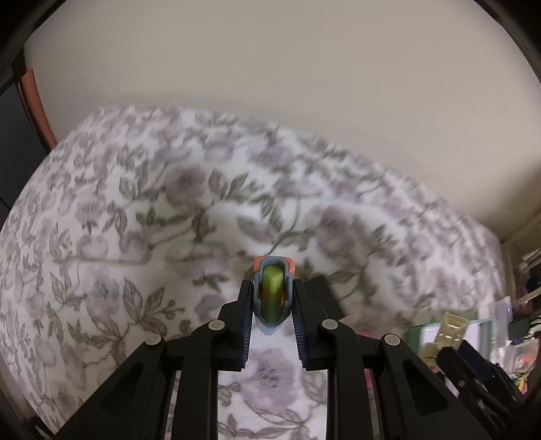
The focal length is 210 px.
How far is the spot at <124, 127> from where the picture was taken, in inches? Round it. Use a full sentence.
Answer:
The spot at <124, 127> sits 13 inches from the camera.
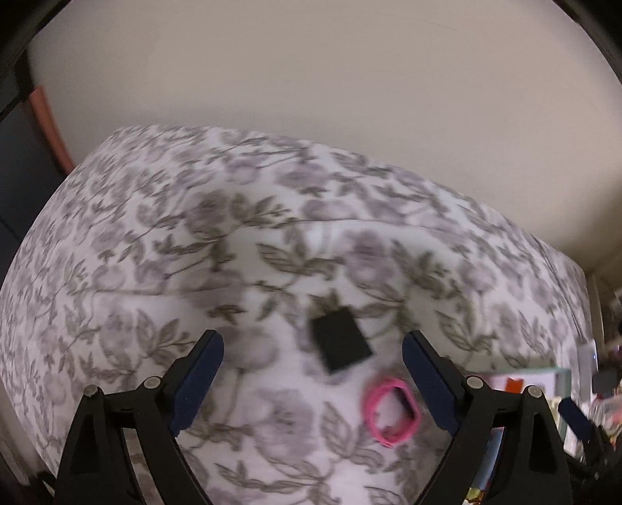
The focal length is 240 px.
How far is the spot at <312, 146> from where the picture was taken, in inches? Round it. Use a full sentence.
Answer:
The spot at <312, 146> sits 14 inches from the camera.
